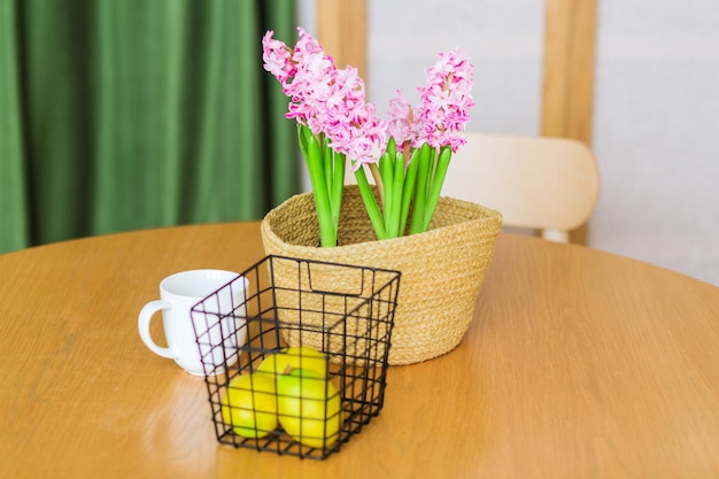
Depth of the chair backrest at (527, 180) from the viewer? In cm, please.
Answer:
219.4 cm
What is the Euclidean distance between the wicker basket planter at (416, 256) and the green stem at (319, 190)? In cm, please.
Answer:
14.0 cm
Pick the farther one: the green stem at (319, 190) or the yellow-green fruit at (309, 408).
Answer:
The green stem
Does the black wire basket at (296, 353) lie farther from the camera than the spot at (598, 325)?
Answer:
No
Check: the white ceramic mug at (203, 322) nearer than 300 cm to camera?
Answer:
Yes
